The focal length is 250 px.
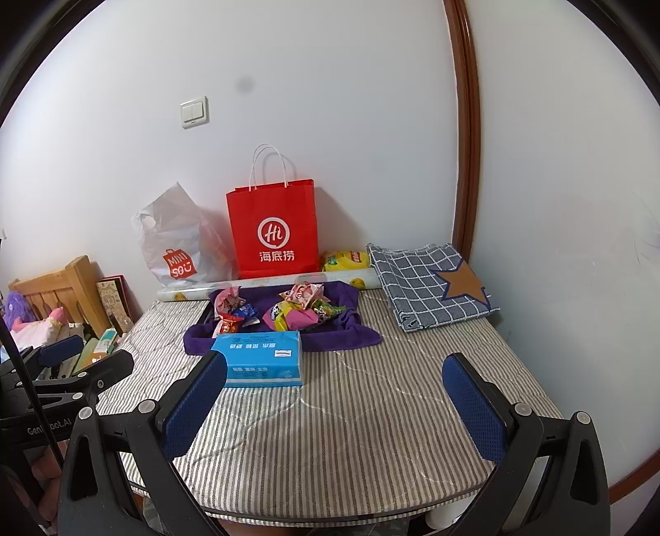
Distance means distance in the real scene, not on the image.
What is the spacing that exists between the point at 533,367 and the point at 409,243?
53.3 centimetres

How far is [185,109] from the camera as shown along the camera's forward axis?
520mm

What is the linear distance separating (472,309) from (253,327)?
0.490 m

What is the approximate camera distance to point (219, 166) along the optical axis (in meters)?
0.628

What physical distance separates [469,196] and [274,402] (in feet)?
2.464

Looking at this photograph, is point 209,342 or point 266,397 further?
point 209,342

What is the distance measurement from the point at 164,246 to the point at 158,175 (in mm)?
260

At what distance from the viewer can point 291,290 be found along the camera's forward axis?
0.572 m

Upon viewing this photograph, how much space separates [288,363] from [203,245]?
1.424ft

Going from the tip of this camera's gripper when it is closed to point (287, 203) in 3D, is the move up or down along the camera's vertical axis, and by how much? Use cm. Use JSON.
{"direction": "up", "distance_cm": 22.5}

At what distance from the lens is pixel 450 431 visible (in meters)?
0.292

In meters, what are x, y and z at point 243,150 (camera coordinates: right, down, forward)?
(-0.259, -0.367, 0.614)

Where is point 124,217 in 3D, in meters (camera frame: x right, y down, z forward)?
(-0.749, -0.224, 0.654)

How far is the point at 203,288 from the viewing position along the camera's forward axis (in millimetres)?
622

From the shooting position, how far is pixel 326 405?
352 mm

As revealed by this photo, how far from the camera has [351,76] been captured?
0.533 meters

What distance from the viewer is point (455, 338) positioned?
0.474m

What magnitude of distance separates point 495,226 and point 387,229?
332 mm

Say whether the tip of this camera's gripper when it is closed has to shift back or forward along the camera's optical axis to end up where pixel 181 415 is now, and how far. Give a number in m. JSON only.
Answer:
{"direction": "back", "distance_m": 0.063}

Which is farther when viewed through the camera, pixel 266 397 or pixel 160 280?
pixel 160 280

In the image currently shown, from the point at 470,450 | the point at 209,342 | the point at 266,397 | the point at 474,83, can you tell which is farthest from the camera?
the point at 474,83

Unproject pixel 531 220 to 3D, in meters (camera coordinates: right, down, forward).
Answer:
(0.450, -0.138, 0.445)

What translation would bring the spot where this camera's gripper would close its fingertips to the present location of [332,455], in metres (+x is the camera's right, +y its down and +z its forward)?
(-0.005, 0.194, 0.149)

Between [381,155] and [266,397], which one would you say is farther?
[381,155]

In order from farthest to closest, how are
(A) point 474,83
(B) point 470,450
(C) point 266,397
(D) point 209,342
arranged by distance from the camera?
(A) point 474,83 → (D) point 209,342 → (C) point 266,397 → (B) point 470,450

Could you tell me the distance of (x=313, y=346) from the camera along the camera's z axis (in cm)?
46.0

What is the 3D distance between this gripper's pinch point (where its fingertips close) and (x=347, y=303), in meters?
0.428
